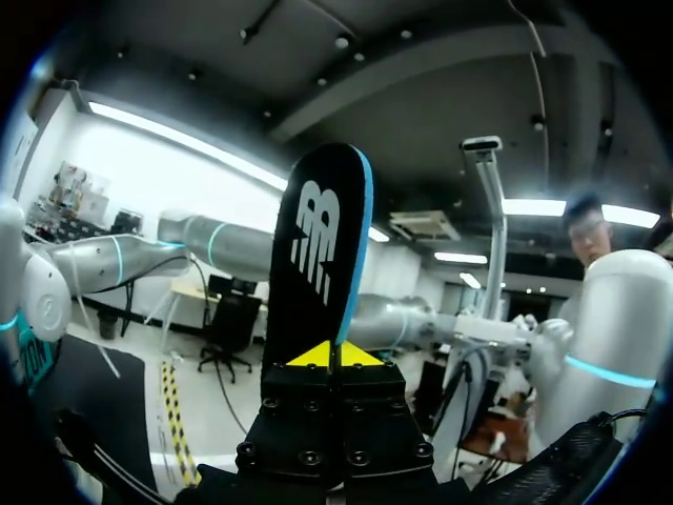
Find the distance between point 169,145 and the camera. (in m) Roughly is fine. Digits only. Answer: 2.1
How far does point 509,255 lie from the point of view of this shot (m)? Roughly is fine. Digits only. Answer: 3.7
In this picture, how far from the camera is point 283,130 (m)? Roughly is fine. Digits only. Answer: 2.4
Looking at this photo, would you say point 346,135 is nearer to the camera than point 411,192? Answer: yes
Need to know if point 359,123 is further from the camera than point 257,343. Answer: no
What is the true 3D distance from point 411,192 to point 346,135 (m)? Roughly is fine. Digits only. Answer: 1.5
